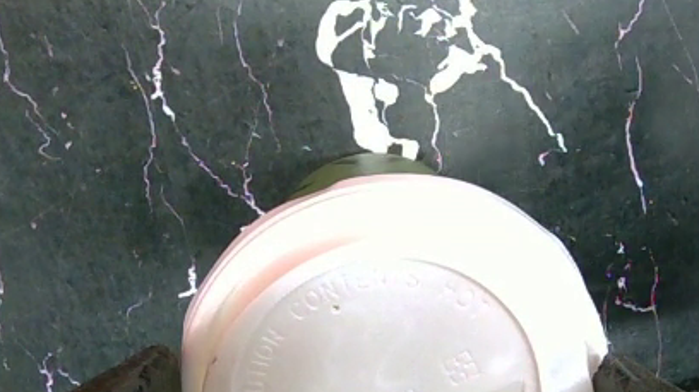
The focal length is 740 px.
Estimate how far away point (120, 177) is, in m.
0.24
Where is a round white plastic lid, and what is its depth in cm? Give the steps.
Location: (396, 341)
Edge pixels: (184, 386), (590, 386)
Size in pixels = 590 − 184 = 406 px
True size ≈ 8.0 cm
Distance = focal length × true size ÷ size in pixels = 740 × 8.0 ÷ 406 = 14.6 cm
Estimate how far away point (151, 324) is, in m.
0.26
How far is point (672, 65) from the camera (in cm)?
24.6
